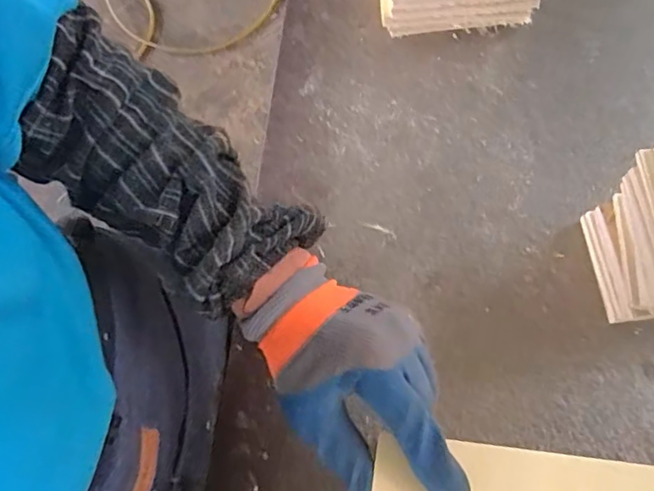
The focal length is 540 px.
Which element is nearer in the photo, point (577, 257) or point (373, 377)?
point (373, 377)

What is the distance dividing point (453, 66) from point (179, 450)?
1.676 feet

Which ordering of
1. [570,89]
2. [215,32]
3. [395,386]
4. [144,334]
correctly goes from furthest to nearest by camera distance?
1. [215,32]
2. [570,89]
3. [144,334]
4. [395,386]

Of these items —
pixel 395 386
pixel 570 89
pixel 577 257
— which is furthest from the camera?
pixel 570 89

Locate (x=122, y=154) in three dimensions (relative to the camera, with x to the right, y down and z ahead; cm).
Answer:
(-13.1, -6.2, 37.1)

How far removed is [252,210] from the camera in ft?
1.224

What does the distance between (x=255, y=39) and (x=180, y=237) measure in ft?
4.754

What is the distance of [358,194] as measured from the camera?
0.612 m

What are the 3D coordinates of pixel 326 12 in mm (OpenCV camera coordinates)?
(1, -316, 709)

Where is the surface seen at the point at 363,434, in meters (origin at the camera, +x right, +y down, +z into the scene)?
(0.024, 0.115, 0.345)

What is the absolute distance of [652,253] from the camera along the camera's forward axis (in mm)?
416

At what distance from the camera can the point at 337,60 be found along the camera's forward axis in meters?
0.683

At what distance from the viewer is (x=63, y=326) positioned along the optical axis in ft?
1.067

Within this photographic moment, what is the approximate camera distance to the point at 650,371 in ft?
1.704

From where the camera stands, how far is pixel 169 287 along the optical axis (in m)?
0.500

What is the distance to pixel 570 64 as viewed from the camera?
643mm

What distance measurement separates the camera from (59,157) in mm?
368

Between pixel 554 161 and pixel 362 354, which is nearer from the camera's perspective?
pixel 362 354

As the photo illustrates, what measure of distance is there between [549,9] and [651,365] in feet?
1.520

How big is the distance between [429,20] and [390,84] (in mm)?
94

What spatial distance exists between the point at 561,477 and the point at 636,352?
262 millimetres

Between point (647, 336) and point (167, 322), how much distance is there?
0.462 meters
